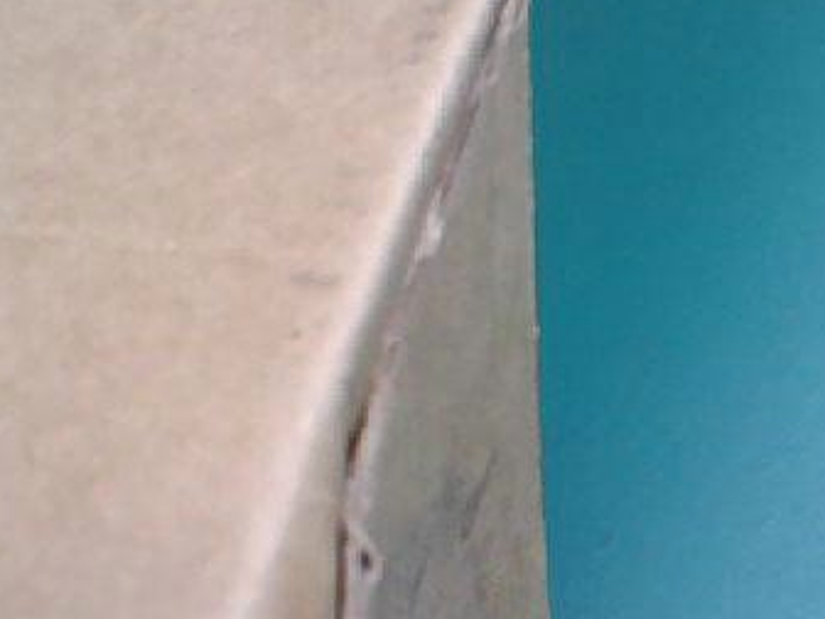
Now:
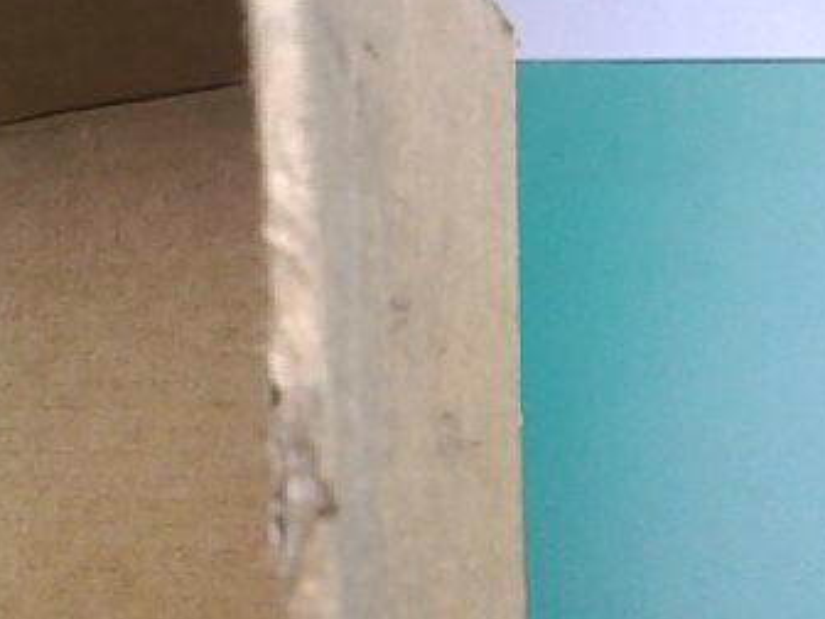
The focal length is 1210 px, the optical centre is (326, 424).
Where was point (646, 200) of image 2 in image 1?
out of view
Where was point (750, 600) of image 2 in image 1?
out of view
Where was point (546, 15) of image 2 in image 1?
out of view
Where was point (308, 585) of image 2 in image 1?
moved
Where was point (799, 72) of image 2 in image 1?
out of view
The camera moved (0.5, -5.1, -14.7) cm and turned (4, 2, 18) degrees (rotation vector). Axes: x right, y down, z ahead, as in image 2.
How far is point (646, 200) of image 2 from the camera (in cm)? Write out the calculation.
Match in image 1: out of view, so can't triangulate
Estimated depth ≈ 49.3 cm
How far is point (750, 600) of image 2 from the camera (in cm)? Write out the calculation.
Match in image 1: out of view, so can't triangulate
Estimated depth ≈ 39.6 cm
